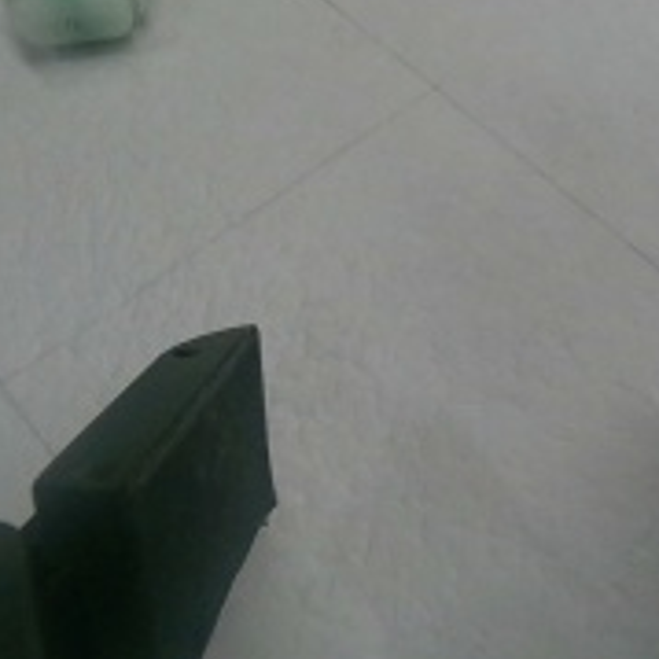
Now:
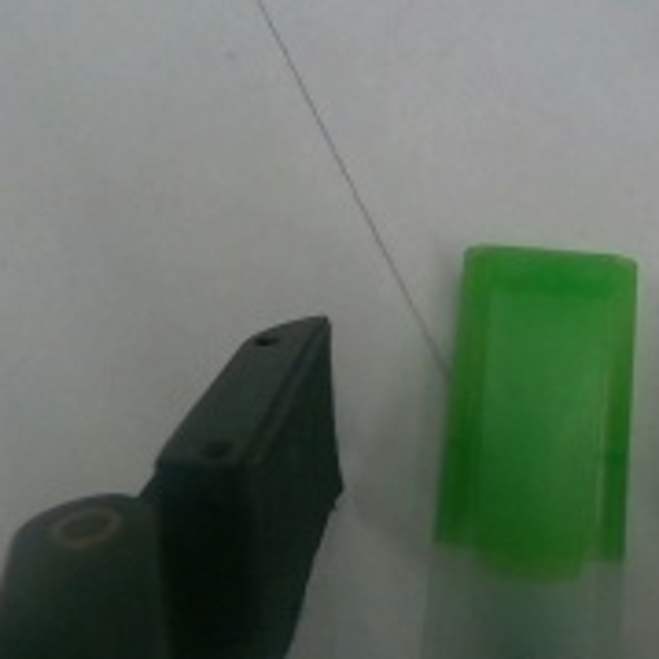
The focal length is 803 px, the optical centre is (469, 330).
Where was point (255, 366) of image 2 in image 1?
on the gripper
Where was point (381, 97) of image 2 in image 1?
out of view
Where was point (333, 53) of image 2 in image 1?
out of view
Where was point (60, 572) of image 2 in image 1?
on the gripper
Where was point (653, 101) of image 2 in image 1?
out of view
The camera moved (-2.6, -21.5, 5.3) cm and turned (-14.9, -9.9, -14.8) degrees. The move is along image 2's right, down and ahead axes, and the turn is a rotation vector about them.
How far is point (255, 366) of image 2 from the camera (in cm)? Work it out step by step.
Match in image 1: it moves with the camera, so can't triangulate
Depth by eye ~ 8.2 cm
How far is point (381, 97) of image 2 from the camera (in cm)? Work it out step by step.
Match in image 1: out of view, so can't triangulate
Depth by eye ~ 12.6 cm
